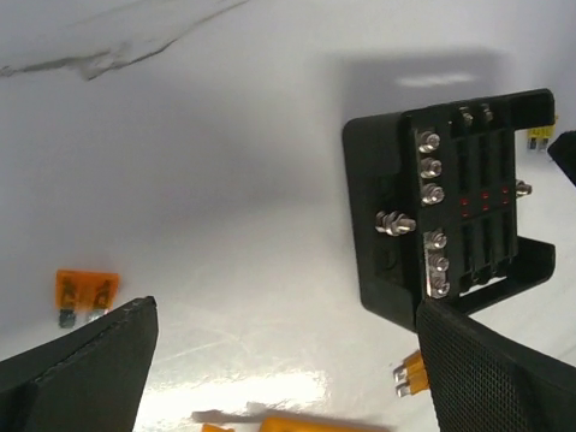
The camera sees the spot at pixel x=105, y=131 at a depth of 0.151 m.
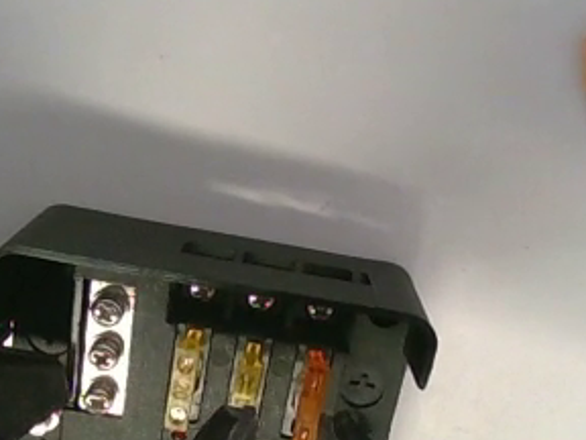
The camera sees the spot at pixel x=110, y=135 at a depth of 0.177 m.
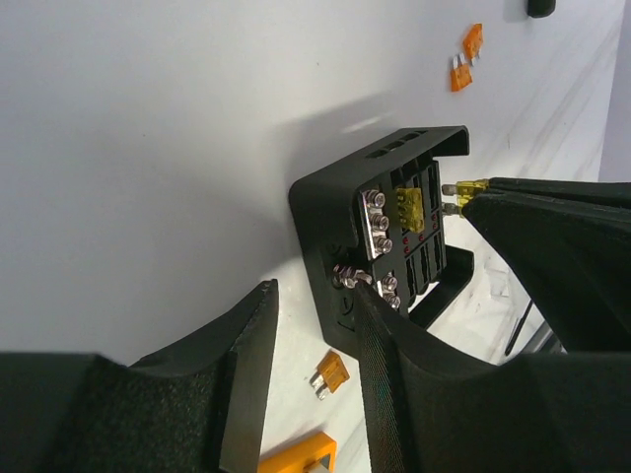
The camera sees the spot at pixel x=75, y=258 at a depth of 0.104 m.
